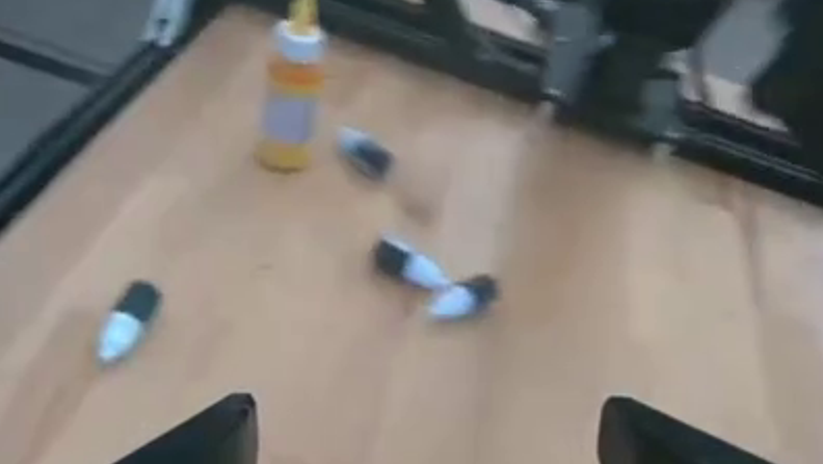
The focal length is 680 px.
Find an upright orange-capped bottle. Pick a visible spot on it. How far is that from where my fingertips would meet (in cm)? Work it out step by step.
Where the fingertips would meet: pixel (433, 440), depth ≈ 10.9 cm
Upright orange-capped bottle: pixel (298, 80), depth ≈ 41.8 cm
Forward = object depth − fingertip depth = 41.8 − 10.9 = 30.9 cm
Right of the fingertips ≈ -5.4 cm
Down from the fingertips ≈ -17.1 cm
Distance = √(forward² + right² + down²) = √(30.9² + (-5.4)² + (-17.1)²) = 35.7 cm
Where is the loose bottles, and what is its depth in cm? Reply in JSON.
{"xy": [420, 275], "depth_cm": 41.5}
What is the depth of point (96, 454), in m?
0.308
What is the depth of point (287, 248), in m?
0.421
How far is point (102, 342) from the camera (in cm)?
33.4
